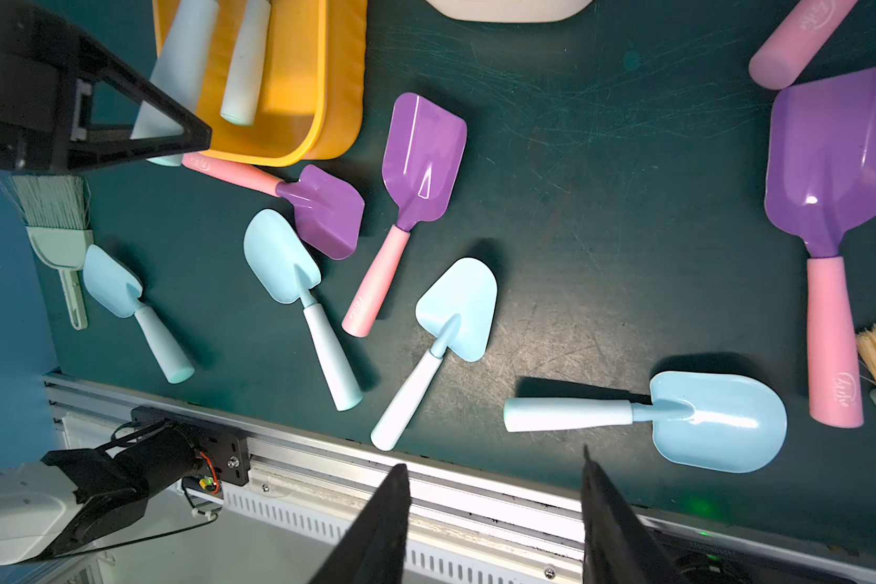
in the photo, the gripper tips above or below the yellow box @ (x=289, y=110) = Below.
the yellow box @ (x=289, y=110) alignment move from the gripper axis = Left 18.8 cm, up 8.0 cm.
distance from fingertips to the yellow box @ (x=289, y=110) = 36.4 cm.
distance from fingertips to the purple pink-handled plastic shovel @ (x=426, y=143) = 25.5 cm.
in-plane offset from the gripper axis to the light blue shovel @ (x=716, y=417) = Right 16.9 cm, down 10.9 cm.
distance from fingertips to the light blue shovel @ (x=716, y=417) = 24.2 cm.
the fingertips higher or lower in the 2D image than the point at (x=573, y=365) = Lower.
